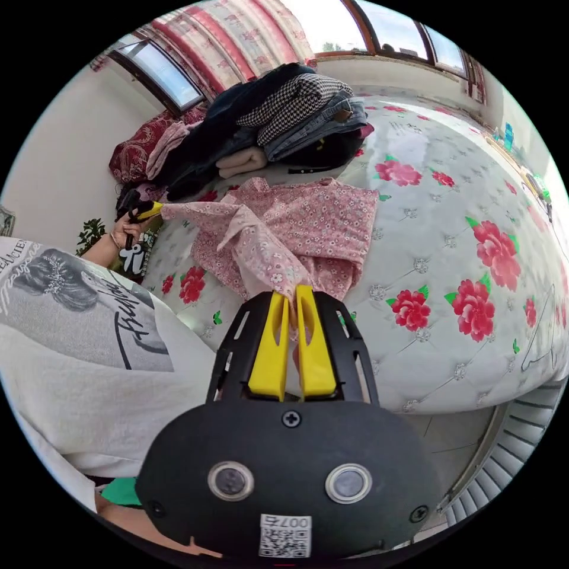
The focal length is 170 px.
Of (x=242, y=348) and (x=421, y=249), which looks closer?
(x=242, y=348)

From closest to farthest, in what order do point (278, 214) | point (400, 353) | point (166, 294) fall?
point (400, 353), point (278, 214), point (166, 294)

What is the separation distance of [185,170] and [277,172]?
1.679 ft

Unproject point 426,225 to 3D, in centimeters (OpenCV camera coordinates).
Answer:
(32.3, -14.7, 28.3)

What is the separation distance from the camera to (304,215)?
36.8 centimetres

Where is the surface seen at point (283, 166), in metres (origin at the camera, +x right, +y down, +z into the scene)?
(-0.009, -0.443, 0.506)

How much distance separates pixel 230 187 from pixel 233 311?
51.9 centimetres

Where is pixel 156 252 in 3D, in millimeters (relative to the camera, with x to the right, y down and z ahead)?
(-638, -181, 663)

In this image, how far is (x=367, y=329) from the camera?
0.28m

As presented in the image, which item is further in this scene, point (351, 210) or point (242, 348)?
point (351, 210)

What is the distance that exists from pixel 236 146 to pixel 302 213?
1.320ft

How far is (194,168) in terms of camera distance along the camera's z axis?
1.904 ft

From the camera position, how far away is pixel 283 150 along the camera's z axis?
16.01 inches

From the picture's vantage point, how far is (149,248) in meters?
0.68

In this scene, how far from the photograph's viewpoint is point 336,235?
0.32 m

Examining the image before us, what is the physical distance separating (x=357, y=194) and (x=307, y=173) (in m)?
0.22

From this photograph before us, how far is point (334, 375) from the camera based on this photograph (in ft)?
0.20

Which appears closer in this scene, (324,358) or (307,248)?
(324,358)

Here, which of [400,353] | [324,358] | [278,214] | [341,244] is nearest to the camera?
[324,358]

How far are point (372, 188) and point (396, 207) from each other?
0.09 metres

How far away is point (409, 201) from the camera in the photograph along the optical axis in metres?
0.31

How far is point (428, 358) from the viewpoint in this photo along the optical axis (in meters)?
0.22

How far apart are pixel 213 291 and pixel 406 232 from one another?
1.633 ft
